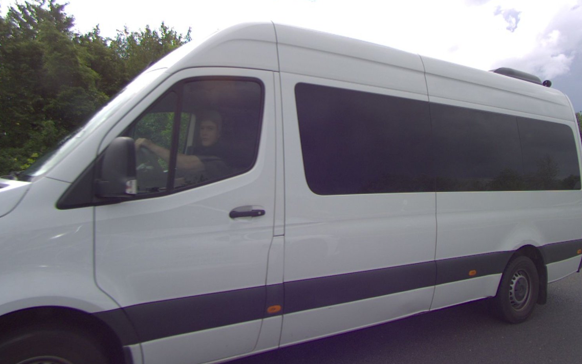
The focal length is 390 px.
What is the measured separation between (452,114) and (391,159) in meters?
0.93

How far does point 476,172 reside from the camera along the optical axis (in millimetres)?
3615

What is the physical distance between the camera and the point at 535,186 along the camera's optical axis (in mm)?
4302

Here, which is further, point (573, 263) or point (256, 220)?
point (573, 263)

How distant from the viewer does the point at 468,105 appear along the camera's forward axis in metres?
3.75

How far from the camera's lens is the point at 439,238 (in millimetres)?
3406

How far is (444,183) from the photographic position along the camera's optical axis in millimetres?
3510

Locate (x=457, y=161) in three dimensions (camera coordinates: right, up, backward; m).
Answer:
(1.53, 0.18, -3.56)

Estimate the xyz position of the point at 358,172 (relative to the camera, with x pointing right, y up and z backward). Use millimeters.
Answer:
(514, 67, -2945)

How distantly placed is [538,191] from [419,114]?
1.88 metres

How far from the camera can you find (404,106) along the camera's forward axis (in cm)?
333

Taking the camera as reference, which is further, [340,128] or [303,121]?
[340,128]

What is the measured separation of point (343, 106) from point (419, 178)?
34.4 inches

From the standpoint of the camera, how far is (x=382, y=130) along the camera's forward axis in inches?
123

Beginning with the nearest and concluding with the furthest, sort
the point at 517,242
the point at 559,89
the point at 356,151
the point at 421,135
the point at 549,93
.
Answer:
the point at 356,151 → the point at 421,135 → the point at 517,242 → the point at 549,93 → the point at 559,89

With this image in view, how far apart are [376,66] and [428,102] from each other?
22.4 inches

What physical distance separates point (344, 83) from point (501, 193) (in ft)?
6.97

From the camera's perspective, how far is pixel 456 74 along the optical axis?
3.71 meters

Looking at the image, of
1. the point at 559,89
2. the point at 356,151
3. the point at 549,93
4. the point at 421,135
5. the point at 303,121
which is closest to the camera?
the point at 303,121

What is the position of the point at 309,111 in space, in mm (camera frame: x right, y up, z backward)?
(135, 486, -2775)

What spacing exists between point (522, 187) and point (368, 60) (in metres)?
2.15

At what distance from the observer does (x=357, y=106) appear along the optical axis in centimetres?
293

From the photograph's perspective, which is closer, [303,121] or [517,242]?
[303,121]
